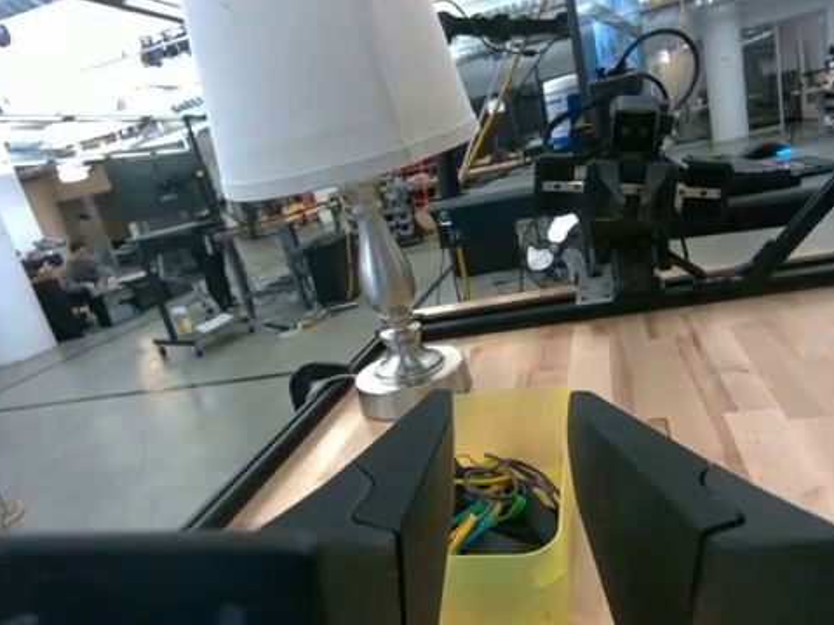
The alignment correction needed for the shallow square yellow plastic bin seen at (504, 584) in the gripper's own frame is 0.008 m to the right and 0.138 m down.
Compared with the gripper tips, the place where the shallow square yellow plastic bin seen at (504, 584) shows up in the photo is lower.
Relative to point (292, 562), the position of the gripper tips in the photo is higher.
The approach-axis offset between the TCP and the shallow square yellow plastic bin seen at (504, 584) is 0.094 m.
